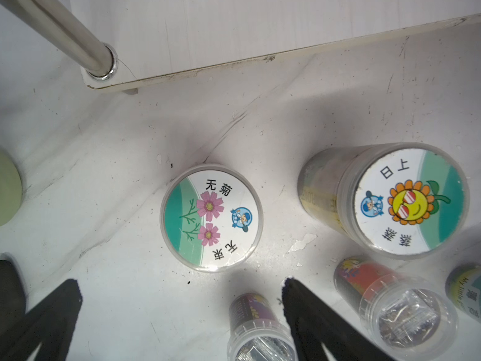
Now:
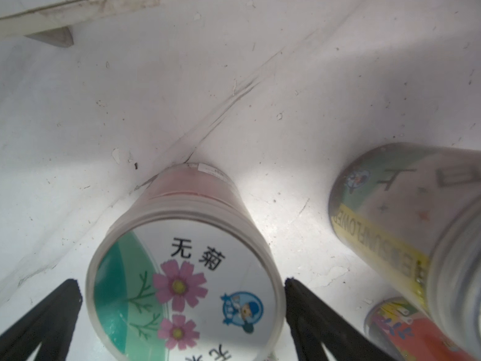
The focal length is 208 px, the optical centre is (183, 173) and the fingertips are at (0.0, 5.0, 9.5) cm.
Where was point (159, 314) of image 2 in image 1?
[199, 224]
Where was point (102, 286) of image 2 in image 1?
[169, 209]
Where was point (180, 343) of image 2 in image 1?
[209, 241]
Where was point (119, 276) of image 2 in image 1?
[179, 202]
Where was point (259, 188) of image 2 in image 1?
[251, 178]
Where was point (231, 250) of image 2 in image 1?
[235, 184]
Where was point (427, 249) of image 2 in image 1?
[335, 191]
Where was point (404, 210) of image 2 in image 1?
[328, 177]
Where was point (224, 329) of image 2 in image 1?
[233, 230]
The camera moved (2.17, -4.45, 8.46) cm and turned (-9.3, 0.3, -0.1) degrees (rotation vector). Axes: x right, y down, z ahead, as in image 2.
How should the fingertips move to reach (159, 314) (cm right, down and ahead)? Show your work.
In image 1: (199, 224)
Lens distortion: small
Without the rotation = (199, 224) rotated by (9.3, -0.3, 0.1) degrees = (197, 189)
Shift in y = 189 - 314 = -125 px
Pixels from centre = 189 - 173 = 16 px
Depth = (focal length * move down - pixels from centre * move ahead) / shift = (208 * (-4.45) - 16 * 8.46) / (-125) = (-925.6 - 135.36) / (-125) = -1060.96 / (-125) = 8.5 cm
Right of the camera: about -1.0 cm
Down from the camera: about 5.4 cm
From the fingertips = (right, down, depth) - fingertips = (-1.0, 5.4, 8.5) - (0.0, 5.0, 9.5) = (-1.0, 0.4, -1.0) cm
If I closed now, would that point be between the fingertips? yes
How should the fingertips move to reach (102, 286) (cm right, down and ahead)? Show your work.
In image 1: (169, 209)
Lens distortion: small
Without the rotation = (169, 209) rotated by (9.3, -0.3, 0.1) degrees = (168, 175)
Shift in y = 175 - 286 = -111 px
Pixels from centre = 175 - 173 = 2 px
Depth = (focal length * move down - pixels from centre * move ahead) / shift = (208 * (-4.45) - 2 * 8.46) / (-111) = (-925.6 - 16.92) / (-111) = -942.52 / (-111) = 8.5 cm
Right of the camera: about -3.3 cm
Down from the camera: about 4.3 cm
From the fingertips = (right, down, depth) - fingertips = (-3.3, 4.3, 8.5) - (0.0, 5.0, 9.5) = (-3.3, -0.7, -1.0) cm
If I closed now, would that point be between the fingertips? maybe
